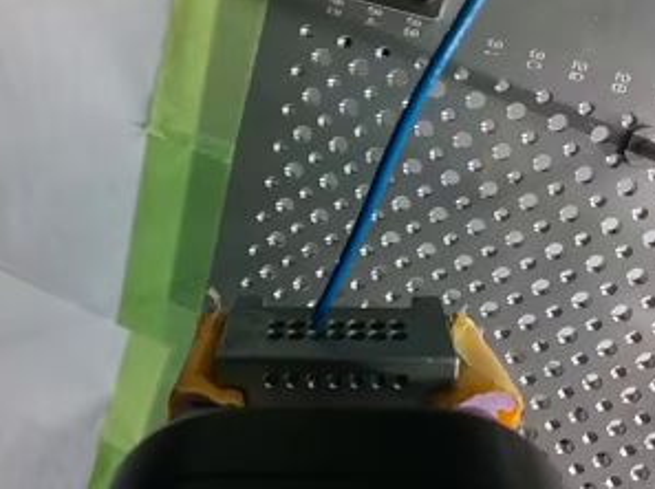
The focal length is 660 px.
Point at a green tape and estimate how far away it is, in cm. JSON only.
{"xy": [219, 12], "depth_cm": 34.3}
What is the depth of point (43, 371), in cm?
42.7
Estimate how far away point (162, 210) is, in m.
0.377
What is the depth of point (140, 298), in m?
0.394
